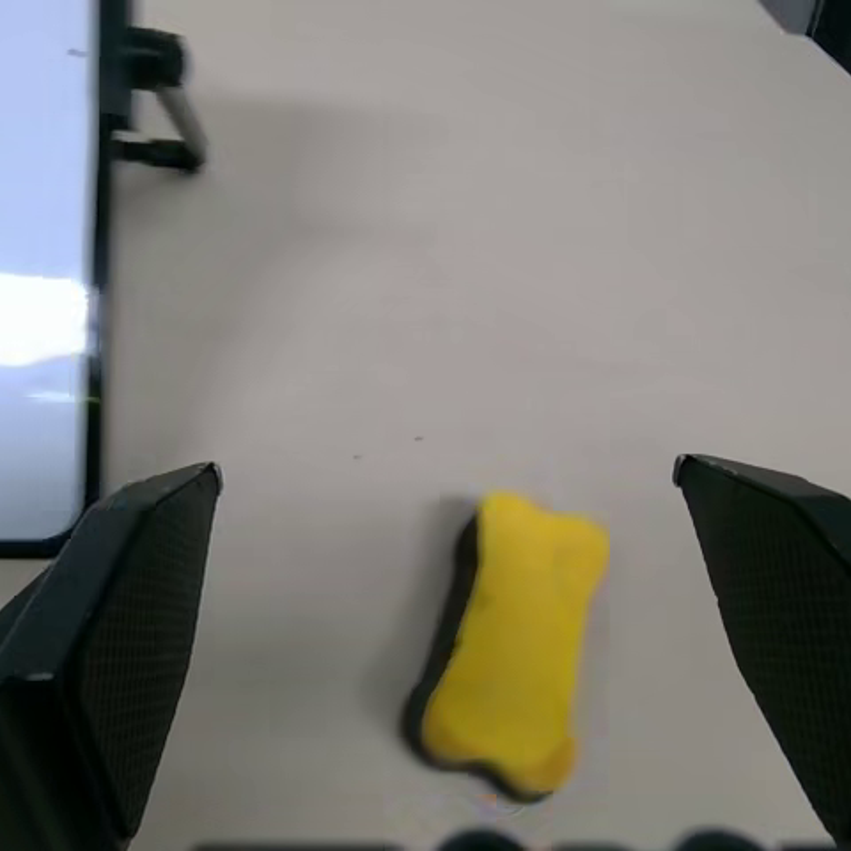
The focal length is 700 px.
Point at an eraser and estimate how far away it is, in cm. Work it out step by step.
Location: (511, 640)
Opposite edges: (476, 775), (559, 513)
Apparent size = √((559 - 476)² + (775 - 513)²) = 275 px
Actual size ≈ 7.3 cm
Distance from the camera = focal length · actual size / apparent size = 700 · 7.3 / 275 = 18.6 cm
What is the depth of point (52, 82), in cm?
19.8
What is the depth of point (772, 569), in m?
0.079
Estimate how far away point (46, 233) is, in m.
0.194
